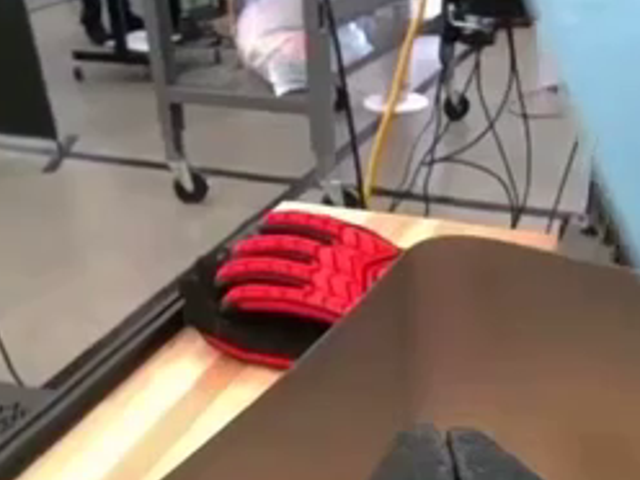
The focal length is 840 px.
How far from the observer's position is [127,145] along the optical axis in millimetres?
3534

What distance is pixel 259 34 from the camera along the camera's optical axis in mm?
2749

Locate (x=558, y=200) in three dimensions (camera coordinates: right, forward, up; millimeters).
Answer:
(766, 2658, 127)

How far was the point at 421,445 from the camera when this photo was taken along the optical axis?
0.10 metres

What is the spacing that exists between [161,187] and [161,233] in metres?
0.40

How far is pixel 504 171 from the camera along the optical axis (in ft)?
9.34

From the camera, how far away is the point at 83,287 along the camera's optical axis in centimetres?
247.9

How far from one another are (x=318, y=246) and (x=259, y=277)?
5.6 centimetres

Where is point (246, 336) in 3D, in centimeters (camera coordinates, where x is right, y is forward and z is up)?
(-5.8, 66.5, -7.8)

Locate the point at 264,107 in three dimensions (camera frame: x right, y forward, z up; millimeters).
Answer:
(-172, 2743, 417)

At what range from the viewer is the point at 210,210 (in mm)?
2914

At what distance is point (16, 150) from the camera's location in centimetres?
360.1

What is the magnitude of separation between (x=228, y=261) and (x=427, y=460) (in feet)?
2.10

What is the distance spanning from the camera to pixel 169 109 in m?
2.91

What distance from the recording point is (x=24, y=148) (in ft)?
11.90
